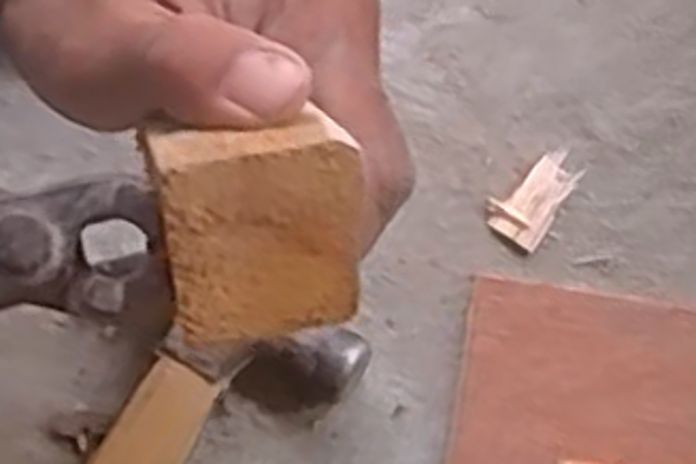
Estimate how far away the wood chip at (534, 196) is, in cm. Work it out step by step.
Endpoints: (565, 151), (500, 238)
True size ≈ 3.9 cm
Size in pixels = sqrt((565 - 500)^2 + (238 - 151)^2) = 109 px
Focal length ≈ 1260 px
Distance from the camera = focal length * true size / size in pixels = 1260 * 3.9 / 109 = 45.1 cm
